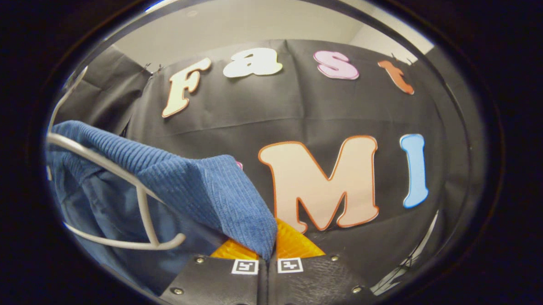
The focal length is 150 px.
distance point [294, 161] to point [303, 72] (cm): 39.9
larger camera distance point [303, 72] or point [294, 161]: point [303, 72]
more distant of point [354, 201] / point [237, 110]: point [237, 110]
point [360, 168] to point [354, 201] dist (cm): 11.0
